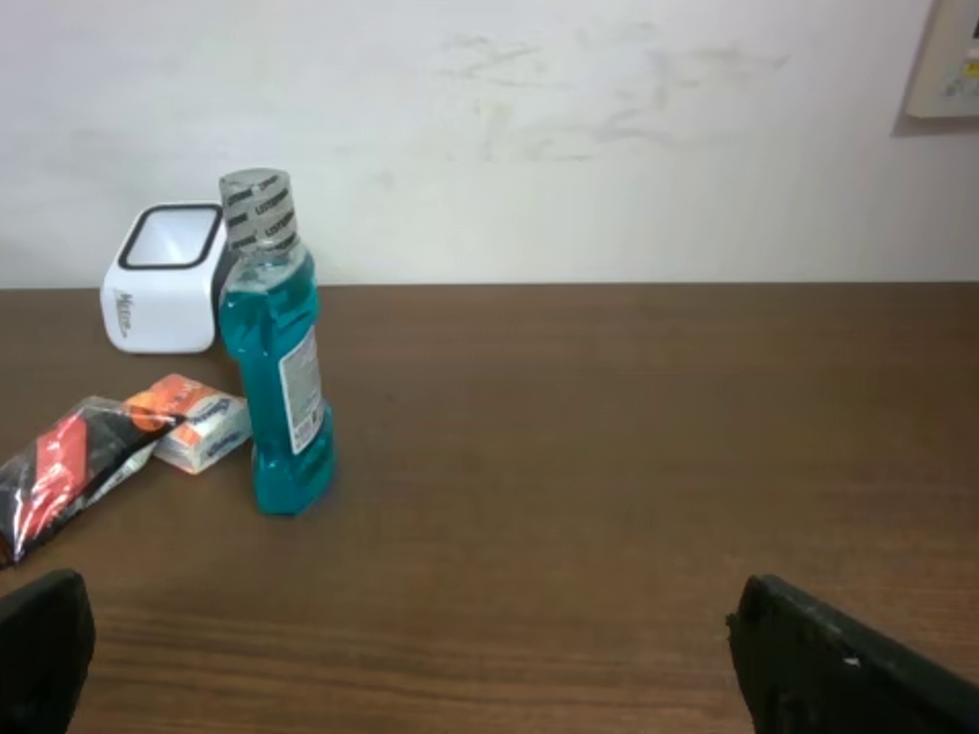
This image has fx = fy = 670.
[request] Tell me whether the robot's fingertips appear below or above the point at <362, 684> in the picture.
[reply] Above.
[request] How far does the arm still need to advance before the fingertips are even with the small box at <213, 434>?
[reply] Roughly 0.265 meters.
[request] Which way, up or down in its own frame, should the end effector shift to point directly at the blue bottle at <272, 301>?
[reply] Down.
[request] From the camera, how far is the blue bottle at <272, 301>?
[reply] Roughly 0.297 meters.
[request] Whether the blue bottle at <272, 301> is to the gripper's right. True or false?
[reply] False.
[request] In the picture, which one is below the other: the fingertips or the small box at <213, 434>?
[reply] The fingertips.
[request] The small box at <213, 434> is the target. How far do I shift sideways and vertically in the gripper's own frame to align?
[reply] Left 0.117 meters, then down 0.129 meters.
